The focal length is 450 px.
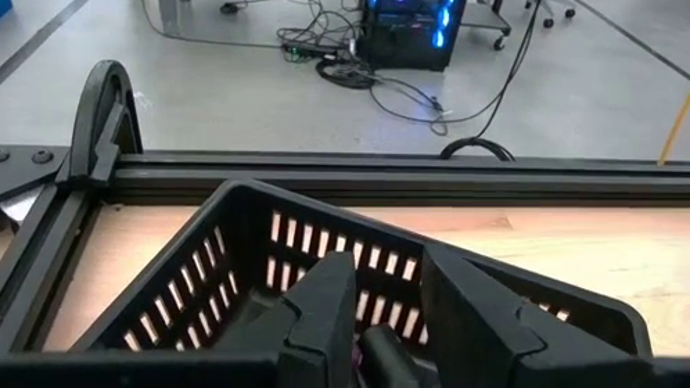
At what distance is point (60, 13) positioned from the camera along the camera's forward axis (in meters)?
2.44

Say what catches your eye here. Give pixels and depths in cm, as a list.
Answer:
- basket (244, 259): 18.7 cm

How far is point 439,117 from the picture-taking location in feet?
6.49

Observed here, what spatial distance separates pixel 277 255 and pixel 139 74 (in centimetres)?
212.5

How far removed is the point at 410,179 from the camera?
0.818 feet

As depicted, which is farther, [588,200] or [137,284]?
[588,200]

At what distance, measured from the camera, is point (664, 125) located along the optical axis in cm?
212.9

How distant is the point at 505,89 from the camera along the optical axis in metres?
2.16

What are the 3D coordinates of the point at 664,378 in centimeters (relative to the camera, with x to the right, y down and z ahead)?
(2.6, 1.5, 3.6)

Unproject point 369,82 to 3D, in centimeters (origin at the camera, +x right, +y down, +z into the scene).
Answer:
(11.6, -53.5, 213.9)

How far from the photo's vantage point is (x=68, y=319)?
0.18 m

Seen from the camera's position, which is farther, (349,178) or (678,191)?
(678,191)

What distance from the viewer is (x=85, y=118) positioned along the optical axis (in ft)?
0.71

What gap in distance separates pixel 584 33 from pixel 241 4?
2269 millimetres

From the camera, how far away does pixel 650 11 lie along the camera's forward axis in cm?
349.8

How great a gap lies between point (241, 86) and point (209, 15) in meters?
0.87

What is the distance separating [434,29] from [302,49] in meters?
0.67

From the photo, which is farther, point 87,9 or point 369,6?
point 87,9
